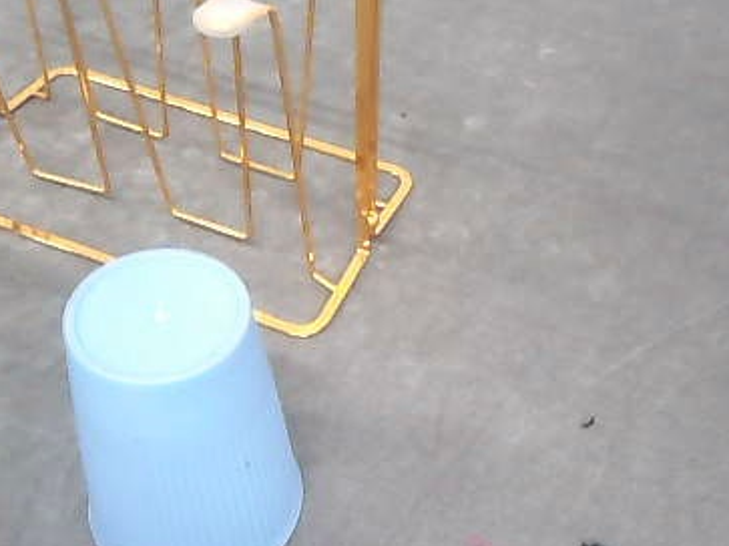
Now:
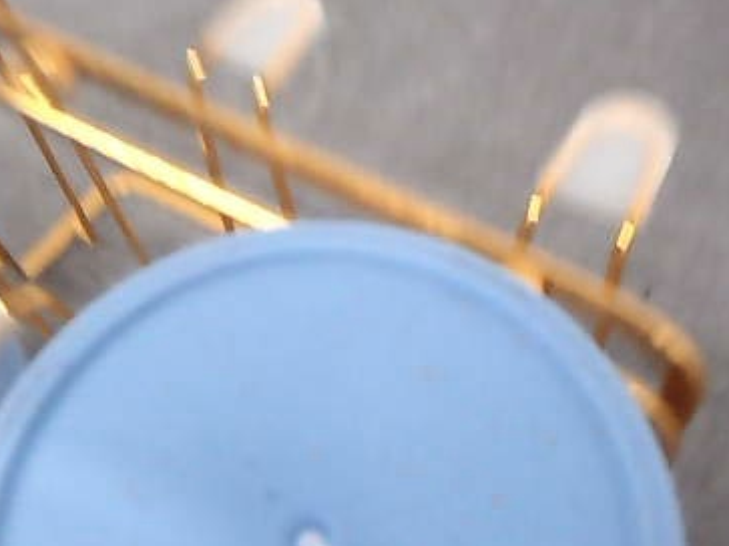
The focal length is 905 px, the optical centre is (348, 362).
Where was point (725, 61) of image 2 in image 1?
[443, 14]
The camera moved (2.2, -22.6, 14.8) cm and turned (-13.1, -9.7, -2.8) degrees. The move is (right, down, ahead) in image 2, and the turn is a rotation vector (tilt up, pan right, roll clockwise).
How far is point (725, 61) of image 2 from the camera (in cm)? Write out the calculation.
In image 1: (443, 14)
Lens distortion: small
Corrected for the turn = (443, 14) rotated by (13.1, 9.7, 2.8) degrees = (652, -261)
Disparity in y = -261 − 61 = -322 px
Pixels from centre = -261 − 362 = -623 px
Depth = (focal length × move down − pixels from centre × move ahead) ÷ disparity = (905 × (-22.6) − (-623) × 14.8) ÷ (-322) = (-20453 − (-9220.4)) ÷ (-322) = -11232.6 ÷ (-322) = 34.9 cm
